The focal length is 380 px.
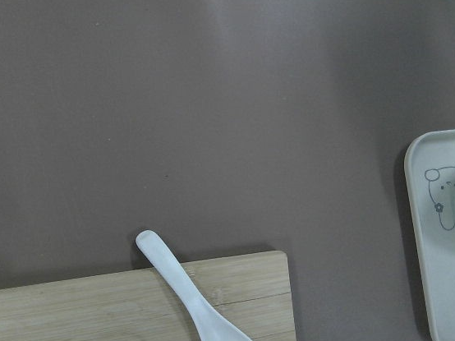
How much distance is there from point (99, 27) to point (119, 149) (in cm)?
9.9

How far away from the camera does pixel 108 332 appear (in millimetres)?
267

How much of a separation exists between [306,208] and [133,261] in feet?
0.51

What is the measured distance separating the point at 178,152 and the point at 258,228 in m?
0.09

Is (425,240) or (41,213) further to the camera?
(425,240)

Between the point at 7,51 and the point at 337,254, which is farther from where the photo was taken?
the point at 337,254

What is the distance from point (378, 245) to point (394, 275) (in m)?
0.03

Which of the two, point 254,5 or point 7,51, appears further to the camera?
point 254,5

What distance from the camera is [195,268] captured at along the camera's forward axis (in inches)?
11.45

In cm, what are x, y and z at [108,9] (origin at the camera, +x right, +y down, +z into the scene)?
(-9.6, -12.9, 30.5)

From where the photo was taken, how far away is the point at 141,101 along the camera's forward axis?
30.6 centimetres

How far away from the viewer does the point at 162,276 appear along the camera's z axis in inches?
11.02

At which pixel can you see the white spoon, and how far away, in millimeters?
(199, 306), 272 millimeters

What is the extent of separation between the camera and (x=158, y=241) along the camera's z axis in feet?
0.94

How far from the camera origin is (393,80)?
15.13 inches

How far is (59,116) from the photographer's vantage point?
0.940 feet

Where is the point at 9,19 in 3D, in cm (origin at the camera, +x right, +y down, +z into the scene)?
(-16.3, -11.3, 28.2)

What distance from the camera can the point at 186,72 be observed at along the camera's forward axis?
1.049ft
